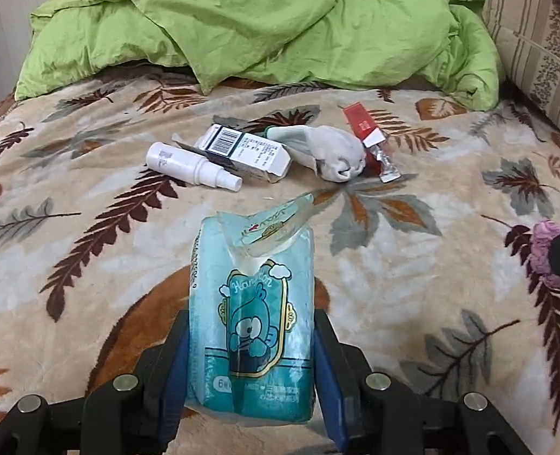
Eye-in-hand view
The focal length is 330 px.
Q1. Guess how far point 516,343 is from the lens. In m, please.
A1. 0.186m

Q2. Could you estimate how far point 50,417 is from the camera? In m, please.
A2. 0.059m

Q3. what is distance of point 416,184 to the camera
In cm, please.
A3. 34.2cm

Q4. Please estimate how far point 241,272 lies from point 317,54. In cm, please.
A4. 59.3cm

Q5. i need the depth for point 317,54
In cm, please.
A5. 58.4cm

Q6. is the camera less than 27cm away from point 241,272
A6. yes

